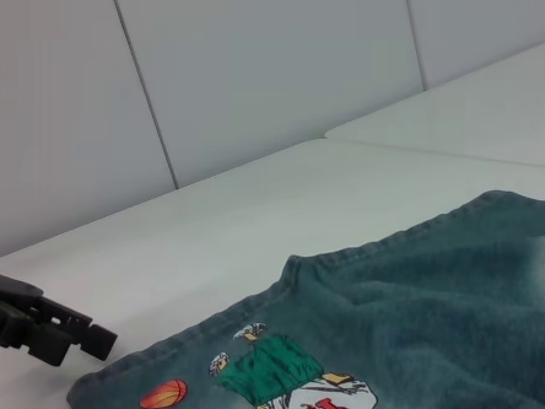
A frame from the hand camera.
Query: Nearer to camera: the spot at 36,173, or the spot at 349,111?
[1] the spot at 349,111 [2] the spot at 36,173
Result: 2
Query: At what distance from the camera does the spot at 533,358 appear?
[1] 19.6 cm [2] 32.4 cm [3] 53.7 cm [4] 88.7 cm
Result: 2
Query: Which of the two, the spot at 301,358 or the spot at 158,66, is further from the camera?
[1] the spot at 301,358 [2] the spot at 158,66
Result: 2
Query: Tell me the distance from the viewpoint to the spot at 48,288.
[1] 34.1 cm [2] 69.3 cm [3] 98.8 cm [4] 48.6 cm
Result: 2
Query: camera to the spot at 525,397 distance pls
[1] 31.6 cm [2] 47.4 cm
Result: 1
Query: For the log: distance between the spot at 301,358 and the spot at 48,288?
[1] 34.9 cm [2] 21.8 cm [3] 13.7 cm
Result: 1
